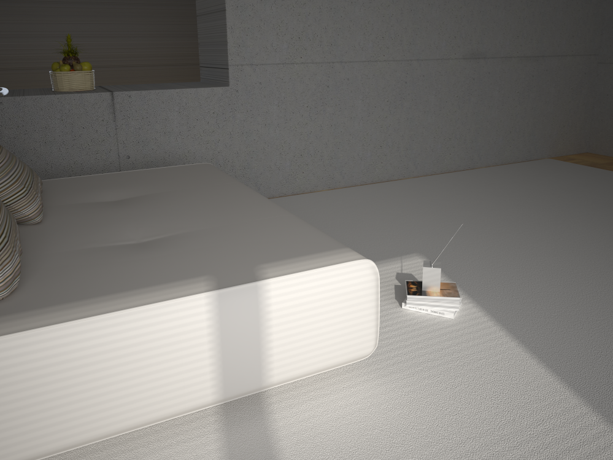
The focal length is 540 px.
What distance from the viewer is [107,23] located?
753 centimetres

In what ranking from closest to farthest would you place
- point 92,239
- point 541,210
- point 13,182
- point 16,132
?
1. point 92,239
2. point 13,182
3. point 16,132
4. point 541,210

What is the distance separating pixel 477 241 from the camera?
377 cm

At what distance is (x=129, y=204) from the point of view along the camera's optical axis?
2.91 metres

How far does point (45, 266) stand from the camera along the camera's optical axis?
2092 millimetres

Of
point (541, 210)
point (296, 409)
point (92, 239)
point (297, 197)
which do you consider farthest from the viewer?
point (297, 197)

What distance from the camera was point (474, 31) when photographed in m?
5.42

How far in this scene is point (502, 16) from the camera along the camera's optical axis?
5537 millimetres

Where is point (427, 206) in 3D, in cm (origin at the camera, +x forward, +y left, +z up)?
(459, -102, 20)

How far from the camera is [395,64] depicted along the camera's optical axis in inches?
201

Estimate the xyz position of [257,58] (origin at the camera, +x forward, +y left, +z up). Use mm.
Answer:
(4488, 416, 1447)

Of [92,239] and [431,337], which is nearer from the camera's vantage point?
[92,239]

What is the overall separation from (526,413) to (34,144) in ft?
11.8

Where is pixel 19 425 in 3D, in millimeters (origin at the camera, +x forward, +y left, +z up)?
(1668, 855, -578)

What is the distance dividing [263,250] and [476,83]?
14.0ft

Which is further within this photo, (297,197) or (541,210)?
(297,197)

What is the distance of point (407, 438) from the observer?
1.95 meters

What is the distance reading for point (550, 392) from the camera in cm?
218

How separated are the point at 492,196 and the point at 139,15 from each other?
5.73 m

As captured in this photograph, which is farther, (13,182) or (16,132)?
(16,132)

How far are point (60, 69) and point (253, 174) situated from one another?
1.75 metres

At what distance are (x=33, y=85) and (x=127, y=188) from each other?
17.2 ft

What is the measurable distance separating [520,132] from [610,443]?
15.8ft
